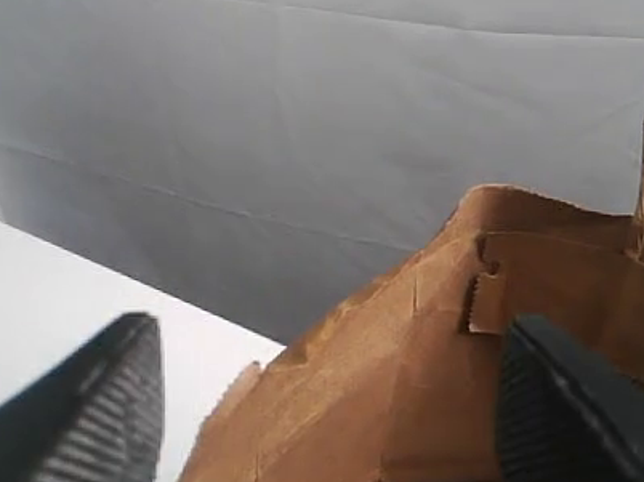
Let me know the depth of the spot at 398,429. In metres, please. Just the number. 0.303
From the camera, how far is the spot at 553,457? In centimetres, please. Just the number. 9.9
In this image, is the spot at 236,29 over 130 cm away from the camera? no
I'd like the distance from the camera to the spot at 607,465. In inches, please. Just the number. 3.3
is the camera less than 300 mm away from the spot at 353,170 no
